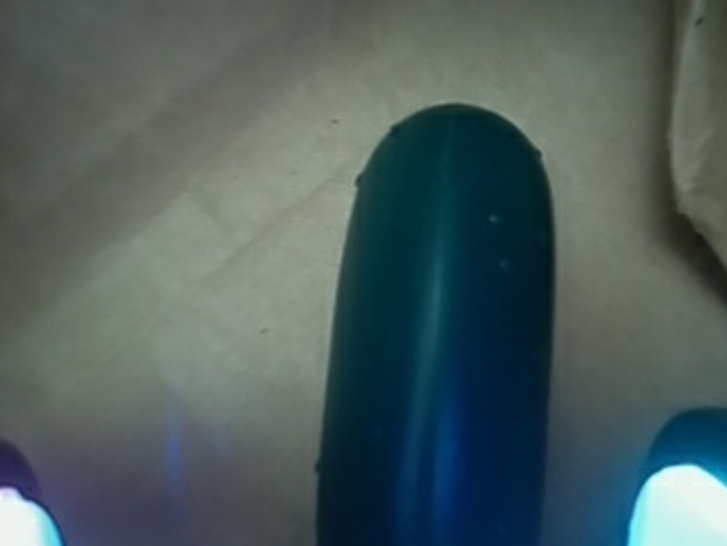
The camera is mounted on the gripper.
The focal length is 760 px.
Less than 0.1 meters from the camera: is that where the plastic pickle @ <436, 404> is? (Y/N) Y
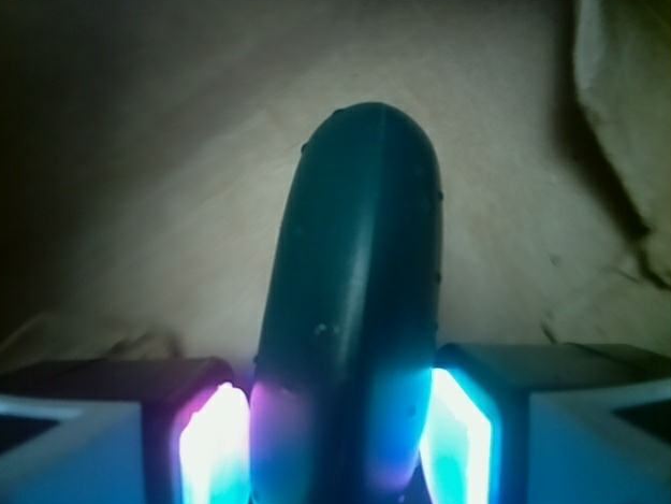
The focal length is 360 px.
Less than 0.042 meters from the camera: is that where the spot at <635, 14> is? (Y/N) N
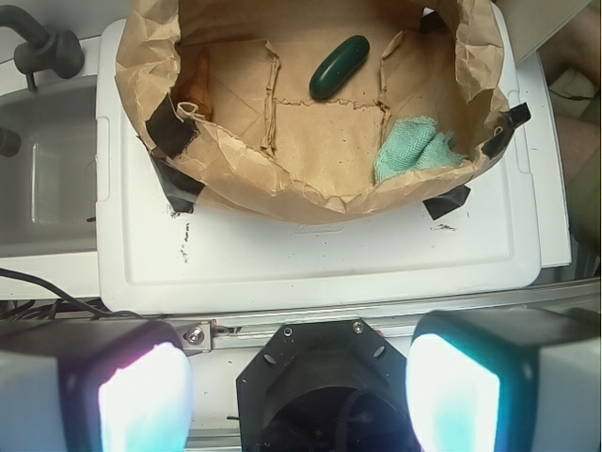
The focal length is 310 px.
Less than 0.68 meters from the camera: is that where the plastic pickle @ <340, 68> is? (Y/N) Y
